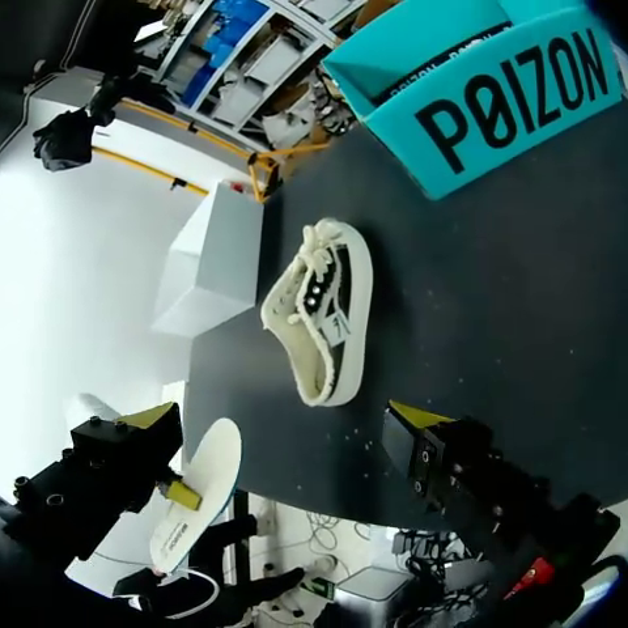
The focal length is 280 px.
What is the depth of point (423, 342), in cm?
27.8
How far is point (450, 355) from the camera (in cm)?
24.8
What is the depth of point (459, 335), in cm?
24.4
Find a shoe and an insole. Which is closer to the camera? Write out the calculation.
Shoe: at (322, 319), depth: about 31.5 cm
Insole: at (181, 508), depth: about 26.3 cm
Comparison: 26.3 < 31.5
Closer: insole
